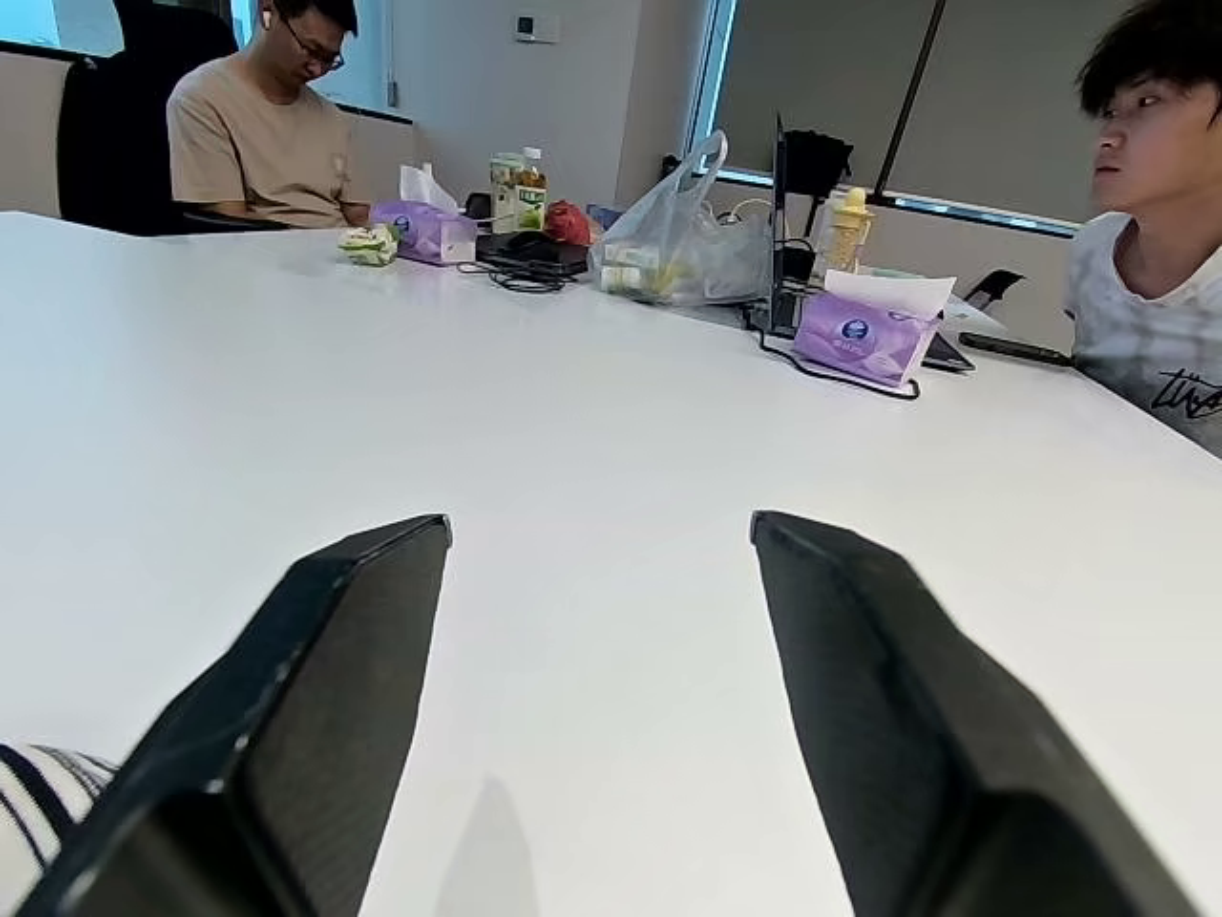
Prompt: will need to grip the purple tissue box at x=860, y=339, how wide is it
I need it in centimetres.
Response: Approximately 7.1 cm.

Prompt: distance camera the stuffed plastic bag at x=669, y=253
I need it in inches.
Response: Approximately 30.8 in.

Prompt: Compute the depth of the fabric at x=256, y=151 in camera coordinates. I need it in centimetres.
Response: Approximately 125.0 cm.

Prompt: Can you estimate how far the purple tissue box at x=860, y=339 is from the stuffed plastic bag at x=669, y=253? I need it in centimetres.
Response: Approximately 30.3 cm.

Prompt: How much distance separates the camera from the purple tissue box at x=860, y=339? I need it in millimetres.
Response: Approximately 602 mm.

